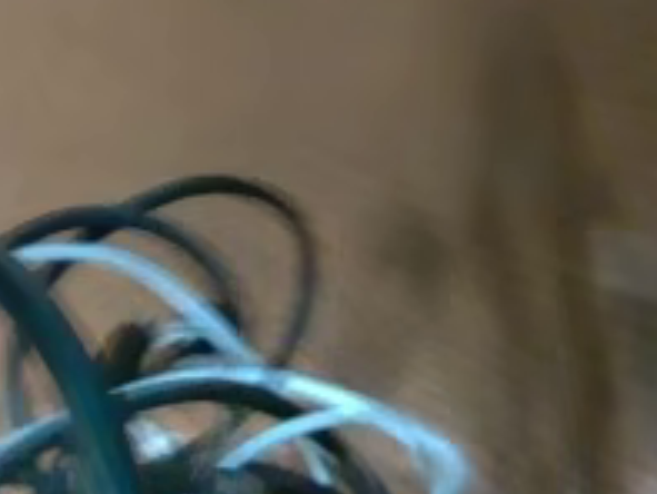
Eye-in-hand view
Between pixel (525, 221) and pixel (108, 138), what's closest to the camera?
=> Should be pixel (525, 221).
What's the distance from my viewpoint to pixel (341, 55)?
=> Maybe 337 millimeters.
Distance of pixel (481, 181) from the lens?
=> Its depth is about 296 millimeters.
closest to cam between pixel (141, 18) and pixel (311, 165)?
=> Pixel (311, 165) sits closer.
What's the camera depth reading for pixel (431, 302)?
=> The depth is 297 millimeters.
